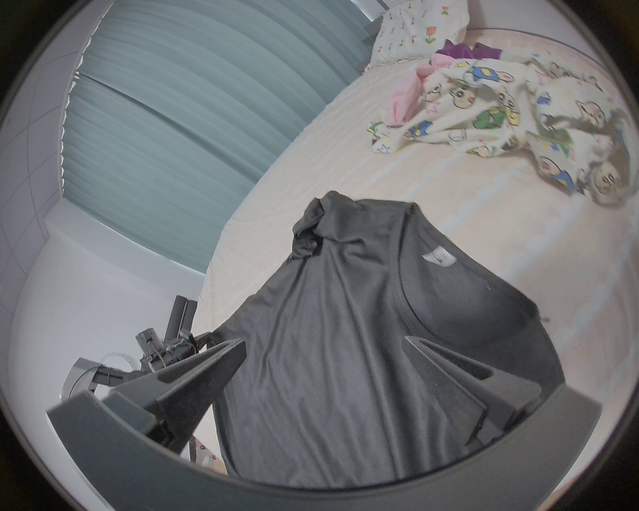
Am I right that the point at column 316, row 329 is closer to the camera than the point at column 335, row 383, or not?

Nope

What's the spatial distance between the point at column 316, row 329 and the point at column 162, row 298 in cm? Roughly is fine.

282 cm

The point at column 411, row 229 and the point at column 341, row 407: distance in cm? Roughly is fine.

22 cm

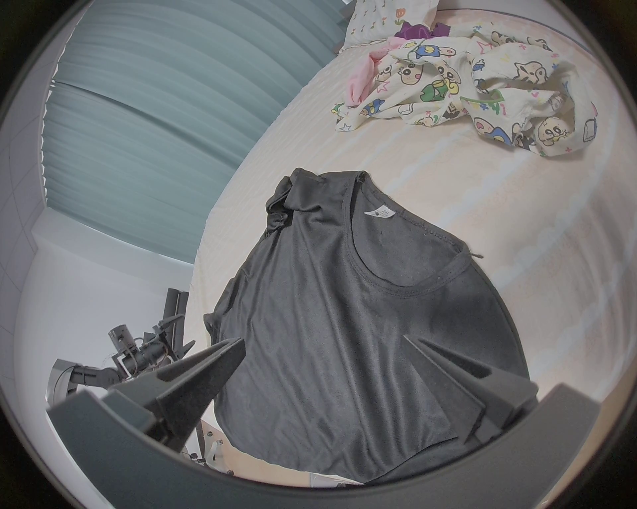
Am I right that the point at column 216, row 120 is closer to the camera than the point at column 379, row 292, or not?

Nope

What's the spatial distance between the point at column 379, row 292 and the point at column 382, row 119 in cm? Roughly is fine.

29 cm

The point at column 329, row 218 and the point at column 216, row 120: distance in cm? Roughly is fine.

152 cm

